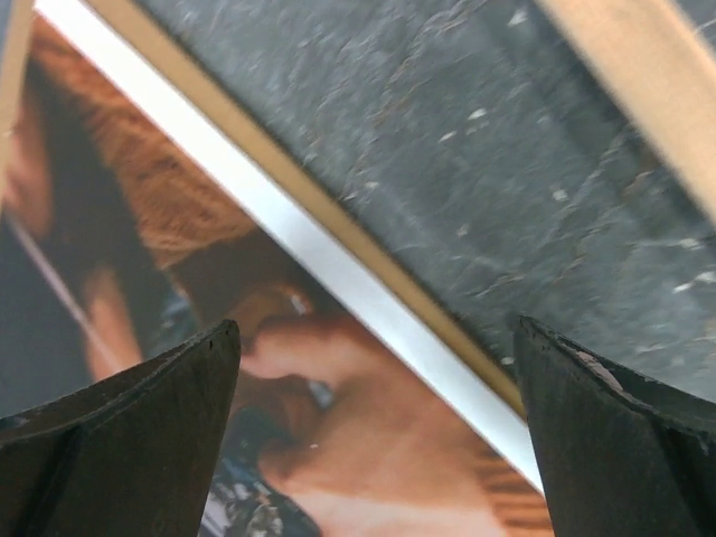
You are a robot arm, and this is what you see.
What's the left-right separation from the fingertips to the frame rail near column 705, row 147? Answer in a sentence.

My estimate is 81 millimeters to the right.

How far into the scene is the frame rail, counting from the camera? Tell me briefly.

117 millimeters or so.

